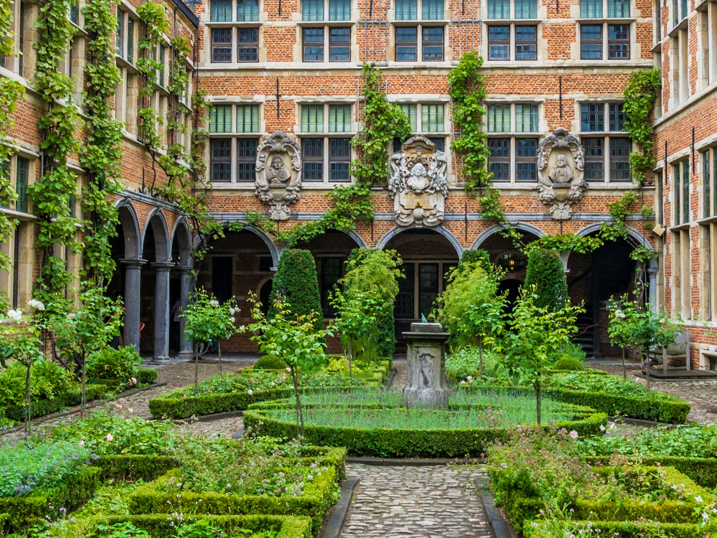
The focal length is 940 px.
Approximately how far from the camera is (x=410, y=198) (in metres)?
23.9

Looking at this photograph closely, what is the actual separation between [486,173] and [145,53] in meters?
8.77

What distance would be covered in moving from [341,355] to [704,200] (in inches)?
360

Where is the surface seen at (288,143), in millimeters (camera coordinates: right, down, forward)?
(-1799, -3295, 24515)

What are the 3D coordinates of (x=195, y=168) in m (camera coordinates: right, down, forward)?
(-4.22, -2.62, 24.66)

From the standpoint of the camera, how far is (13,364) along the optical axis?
1296cm

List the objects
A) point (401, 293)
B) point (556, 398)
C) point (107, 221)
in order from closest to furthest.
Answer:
point (556, 398) → point (107, 221) → point (401, 293)

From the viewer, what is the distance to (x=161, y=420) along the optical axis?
11134 millimetres

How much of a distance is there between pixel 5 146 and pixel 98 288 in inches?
116

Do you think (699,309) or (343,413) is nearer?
(343,413)

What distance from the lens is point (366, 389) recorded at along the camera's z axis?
45.3 ft

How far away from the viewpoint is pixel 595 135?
23.9 metres

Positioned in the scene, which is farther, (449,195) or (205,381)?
(449,195)

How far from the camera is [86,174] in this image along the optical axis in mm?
17600

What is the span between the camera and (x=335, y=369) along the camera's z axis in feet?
54.4

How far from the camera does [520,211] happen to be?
78.5 ft

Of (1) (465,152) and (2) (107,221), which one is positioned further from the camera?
(1) (465,152)

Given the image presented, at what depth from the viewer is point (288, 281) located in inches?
885

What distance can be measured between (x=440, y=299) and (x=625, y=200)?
232 inches

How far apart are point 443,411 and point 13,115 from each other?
8.23 metres

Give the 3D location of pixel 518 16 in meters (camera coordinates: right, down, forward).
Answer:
(4.19, -6.60, 24.16)

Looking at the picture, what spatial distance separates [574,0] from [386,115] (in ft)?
18.8

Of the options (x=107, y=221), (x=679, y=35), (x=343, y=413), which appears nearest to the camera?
(x=343, y=413)
